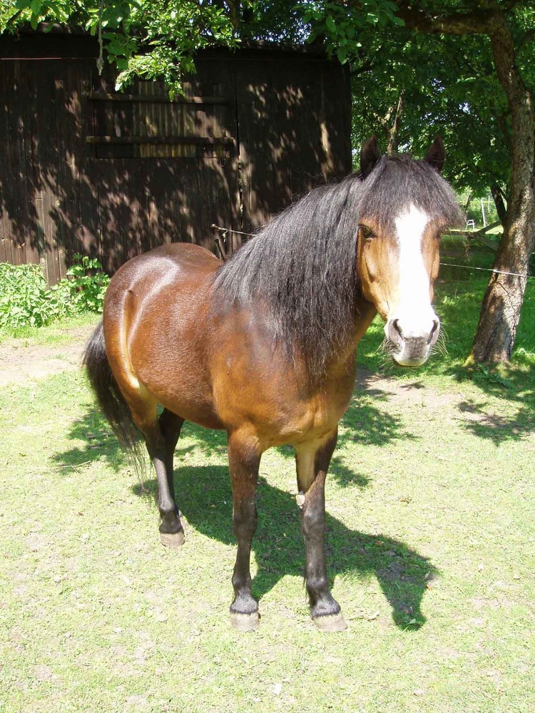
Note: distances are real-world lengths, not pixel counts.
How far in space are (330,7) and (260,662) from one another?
5677 millimetres

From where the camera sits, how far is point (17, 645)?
3082 mm

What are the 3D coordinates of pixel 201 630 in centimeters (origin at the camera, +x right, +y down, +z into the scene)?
(-34, 141, 322)

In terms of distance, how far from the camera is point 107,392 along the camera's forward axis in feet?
14.9

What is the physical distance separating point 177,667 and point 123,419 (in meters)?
2.03

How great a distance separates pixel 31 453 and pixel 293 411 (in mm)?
3347

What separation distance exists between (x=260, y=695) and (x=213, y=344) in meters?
1.64

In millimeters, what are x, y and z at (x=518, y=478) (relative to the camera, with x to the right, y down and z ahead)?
(1980, 966, 4961)

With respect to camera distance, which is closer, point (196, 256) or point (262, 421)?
point (262, 421)

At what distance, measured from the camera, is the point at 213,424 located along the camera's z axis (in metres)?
3.50

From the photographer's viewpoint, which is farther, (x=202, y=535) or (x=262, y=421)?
(x=202, y=535)

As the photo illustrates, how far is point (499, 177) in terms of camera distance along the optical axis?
12102 millimetres

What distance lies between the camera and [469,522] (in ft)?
14.1

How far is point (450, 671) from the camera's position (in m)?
2.91

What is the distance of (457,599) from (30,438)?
155 inches

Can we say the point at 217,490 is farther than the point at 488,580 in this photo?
Yes

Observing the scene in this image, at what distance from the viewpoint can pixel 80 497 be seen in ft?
15.3

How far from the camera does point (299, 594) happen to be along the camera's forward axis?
3545 mm

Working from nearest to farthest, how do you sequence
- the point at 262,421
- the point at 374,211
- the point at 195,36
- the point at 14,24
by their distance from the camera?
the point at 374,211
the point at 262,421
the point at 195,36
the point at 14,24

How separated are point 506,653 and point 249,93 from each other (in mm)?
9159

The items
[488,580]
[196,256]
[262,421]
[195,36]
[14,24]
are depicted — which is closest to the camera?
[262,421]

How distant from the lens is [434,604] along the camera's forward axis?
342 centimetres

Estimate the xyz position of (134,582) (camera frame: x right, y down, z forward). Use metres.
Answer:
(-0.77, 1.31, 3.64)
